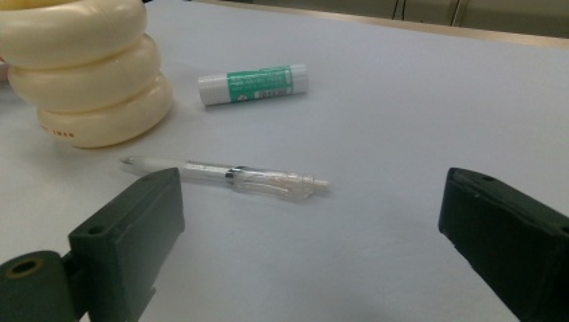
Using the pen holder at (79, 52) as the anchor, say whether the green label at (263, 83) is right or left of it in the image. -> Right.
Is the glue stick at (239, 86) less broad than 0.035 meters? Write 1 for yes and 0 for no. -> 1
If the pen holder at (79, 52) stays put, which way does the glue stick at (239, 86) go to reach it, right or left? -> Left.
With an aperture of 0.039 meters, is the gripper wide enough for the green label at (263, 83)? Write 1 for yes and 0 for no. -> 1
